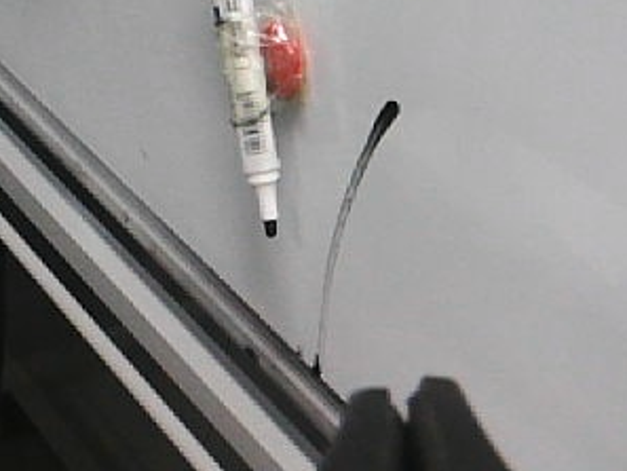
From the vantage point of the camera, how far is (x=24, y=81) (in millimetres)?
586

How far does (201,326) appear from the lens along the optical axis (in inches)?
19.39

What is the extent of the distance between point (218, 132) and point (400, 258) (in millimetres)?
114

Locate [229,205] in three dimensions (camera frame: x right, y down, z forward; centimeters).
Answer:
(-3.6, -1.3, 45.5)

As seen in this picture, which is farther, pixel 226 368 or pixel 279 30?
pixel 226 368

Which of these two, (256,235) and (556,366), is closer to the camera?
(556,366)

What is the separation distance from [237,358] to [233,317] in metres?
0.023

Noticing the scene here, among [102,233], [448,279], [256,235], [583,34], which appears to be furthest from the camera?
[102,233]

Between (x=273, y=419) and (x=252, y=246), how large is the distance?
0.083 metres

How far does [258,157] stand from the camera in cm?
40.1

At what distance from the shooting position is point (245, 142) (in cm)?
39.7

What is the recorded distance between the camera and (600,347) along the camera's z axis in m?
0.316

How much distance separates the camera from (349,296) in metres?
0.405

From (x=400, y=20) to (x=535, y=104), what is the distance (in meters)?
0.062

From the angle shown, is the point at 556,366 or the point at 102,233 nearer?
the point at 556,366

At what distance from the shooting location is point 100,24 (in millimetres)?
502

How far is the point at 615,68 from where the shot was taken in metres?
0.287

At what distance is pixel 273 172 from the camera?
1.335ft

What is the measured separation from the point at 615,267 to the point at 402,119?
0.095 meters

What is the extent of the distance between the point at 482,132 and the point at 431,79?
0.027 metres

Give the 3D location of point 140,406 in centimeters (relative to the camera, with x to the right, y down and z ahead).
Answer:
(-9.4, 9.3, 58.4)

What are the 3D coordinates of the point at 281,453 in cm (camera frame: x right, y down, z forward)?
(-1.3, 9.6, 46.6)

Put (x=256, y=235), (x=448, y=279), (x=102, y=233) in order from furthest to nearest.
(x=102, y=233) → (x=256, y=235) → (x=448, y=279)
